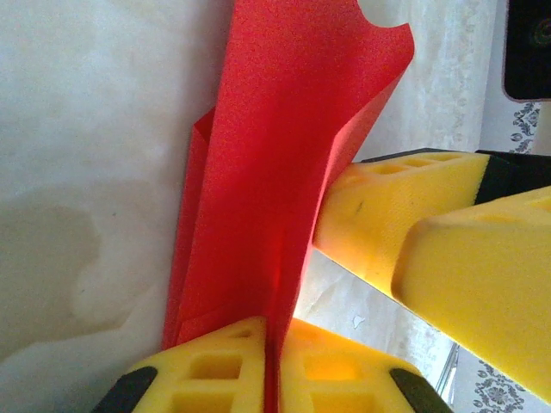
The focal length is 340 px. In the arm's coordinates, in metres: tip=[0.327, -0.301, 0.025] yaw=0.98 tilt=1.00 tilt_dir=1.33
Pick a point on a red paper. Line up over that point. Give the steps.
Red paper: pixel (275, 155)
Where the gripper would land: (244, 322)
Gap right in the picture ≈ 0.002 m
Gap up in the picture ≈ 0.049 m
Picture right, in the arm's axes = (cos(yaw), sin(yaw)) = (cos(0.98), sin(0.98)) = (0.557, 0.830)
Picture up, in the arm's axes = (-sin(yaw), cos(yaw)) = (-0.830, 0.557)
Move = gap right × picture right + gap up × picture up = 0.002 × (0.557, 0.830) + 0.049 × (-0.830, 0.557) = (-0.040, 0.029) m
New position = tip + move = (0.327, -0.301) + (-0.040, 0.029) = (0.287, -0.272) m
Distance to move = √((-0.040)² + 0.029²) = 0.049 m
Lined up to begin with (within 0.02 m)? 0.049 ≥ 0.02, so no
